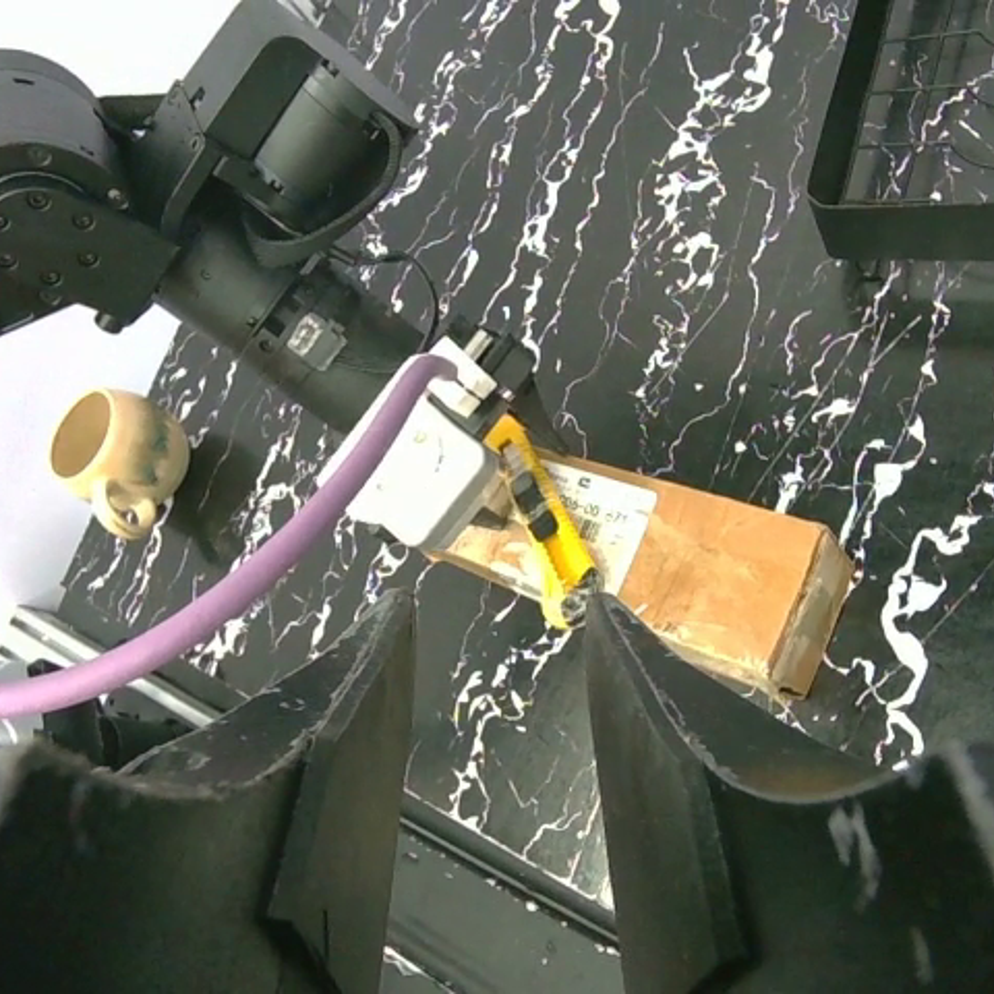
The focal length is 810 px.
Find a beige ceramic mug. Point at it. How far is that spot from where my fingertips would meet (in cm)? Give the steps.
Where the fingertips would meet: pixel (497, 611), depth ≈ 14.9 cm
Beige ceramic mug: pixel (119, 454), depth ≈ 64.9 cm
Forward = object depth − fingertip depth = 64.9 − 14.9 = 50.0 cm
Right of the fingertips ≈ -31.1 cm
Down from the fingertips ≈ -6.1 cm
Straight-line distance = √(forward² + right² + down²) = √(50.0² + (-31.1)² + (-6.1)²) = 59.2 cm
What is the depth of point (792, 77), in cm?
52.2
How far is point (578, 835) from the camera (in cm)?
43.6
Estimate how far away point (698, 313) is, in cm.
50.1
